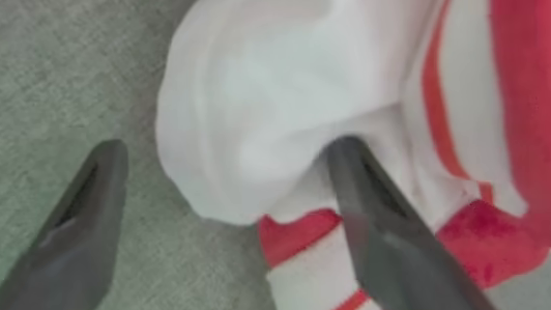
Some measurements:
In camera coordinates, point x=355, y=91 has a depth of 8 centimetres.
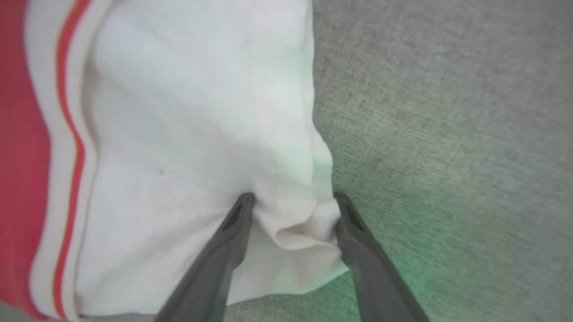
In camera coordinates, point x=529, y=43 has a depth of 8 centimetres.
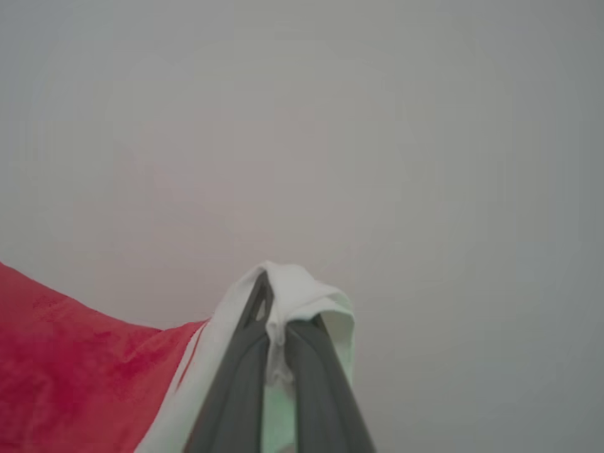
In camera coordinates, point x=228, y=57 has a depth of 38 centimetres.
